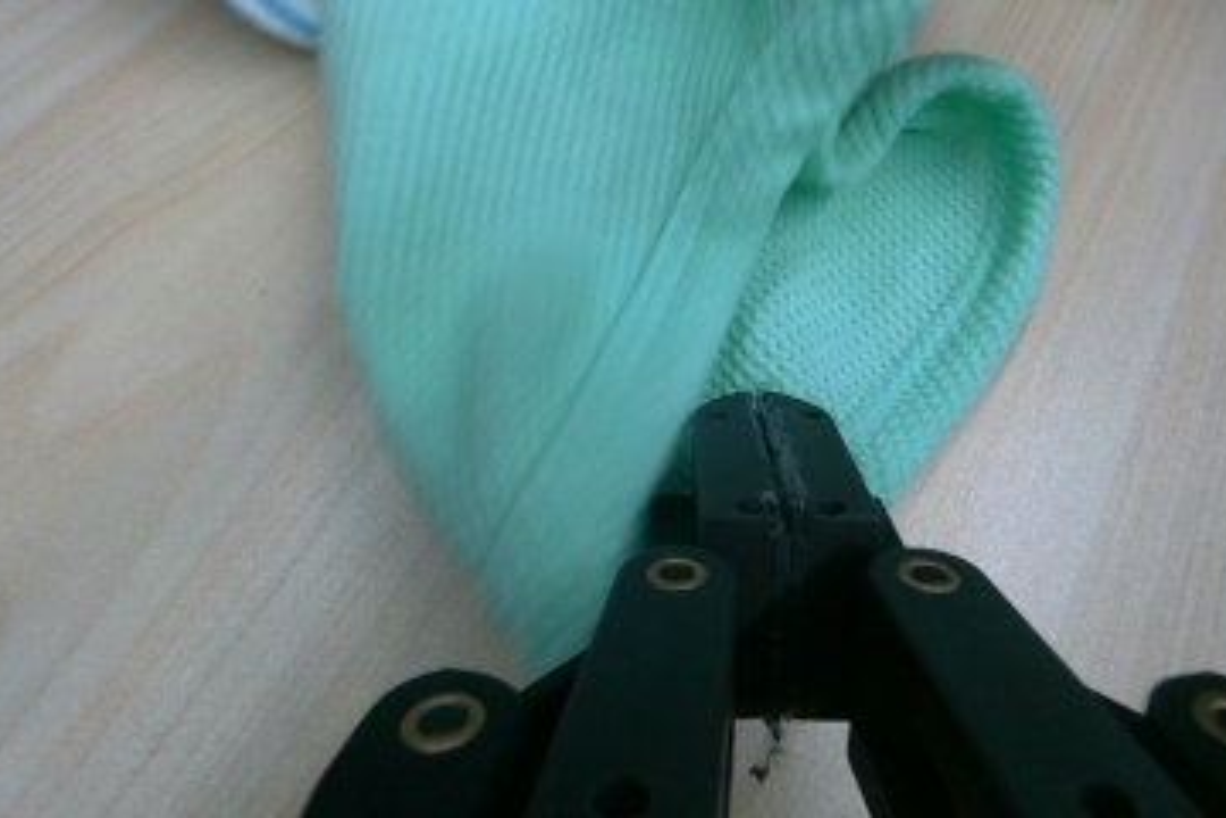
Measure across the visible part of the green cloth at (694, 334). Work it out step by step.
Actual span ~ 9.5 cm
Opposite edges: (352, 334), (1013, 334)
Span in the image = 1013 - 352 = 661 px
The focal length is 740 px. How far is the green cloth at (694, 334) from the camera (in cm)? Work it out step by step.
Distance = focal length * actual span / span in the image = 740 * 9.5 / 661 = 10.6 cm
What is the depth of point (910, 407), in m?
0.10
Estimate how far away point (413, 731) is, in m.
0.05
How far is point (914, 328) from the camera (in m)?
0.11
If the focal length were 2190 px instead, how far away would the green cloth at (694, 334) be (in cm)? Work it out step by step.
Distance = focal length * actual span / span in the image = 2190 * 9.5 / 661 = 31.5 cm
